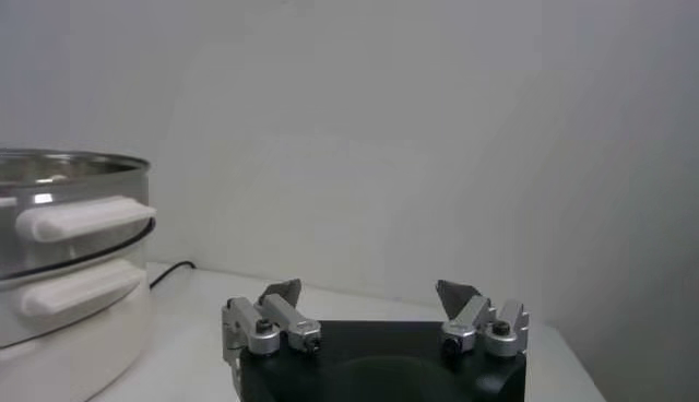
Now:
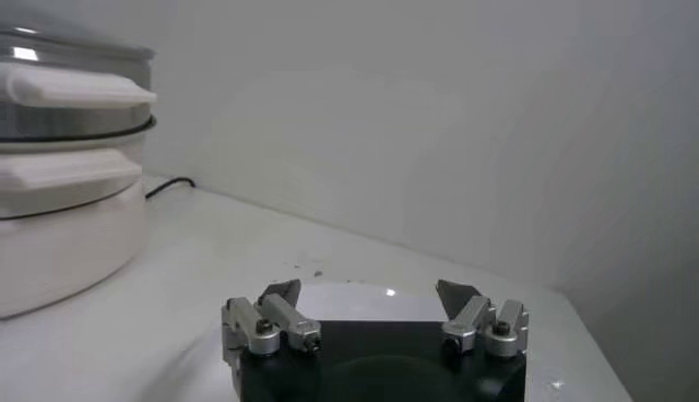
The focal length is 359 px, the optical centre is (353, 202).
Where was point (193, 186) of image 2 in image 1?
[194, 267]
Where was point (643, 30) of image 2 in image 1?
[572, 85]
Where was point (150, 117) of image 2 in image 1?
[150, 220]
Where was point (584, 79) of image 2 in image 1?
[533, 130]
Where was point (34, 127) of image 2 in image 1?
[53, 255]
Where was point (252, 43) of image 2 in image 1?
[236, 133]
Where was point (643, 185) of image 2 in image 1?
[606, 216]
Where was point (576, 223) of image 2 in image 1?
[553, 258]
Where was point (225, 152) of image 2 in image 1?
[221, 232]
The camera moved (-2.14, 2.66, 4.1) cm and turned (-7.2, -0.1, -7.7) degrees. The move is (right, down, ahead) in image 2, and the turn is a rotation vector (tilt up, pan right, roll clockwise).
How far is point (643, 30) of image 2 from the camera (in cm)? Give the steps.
Same point in image 1: (572, 85)
Lens distortion: small
Without the rotation = (572, 85) rotated by (7.2, 0.1, 7.7) degrees = (600, 65)
Shift in x = 600 - 643 = -43 px
Pixels from centre = 600 - 353 = 247 px
Depth = (focal length · move right - pixels from centre · move ahead) / shift = (359 · (-2.14) - 247 · 4.1) / (-43) = (-768.26 - 1012.7) / (-43) = -1780.96 / (-43) = 41.4 cm
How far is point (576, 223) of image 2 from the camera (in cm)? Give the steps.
Same point in image 1: (553, 258)
Lens distortion: small
Without the rotation = (553, 258) rotated by (7.2, 0.1, 7.7) degrees = (544, 238)
Shift in x = 544 - 576 = -32 px
Pixels from centre = 544 - 353 = 191 px
Depth = (focal length · move right - pixels from centre · move ahead) / shift = (359 · (-2.14) - 191 · 4.1) / (-32) = (-768.26 - 783.1) / (-32) = -1551.36 / (-32) = 48.5 cm
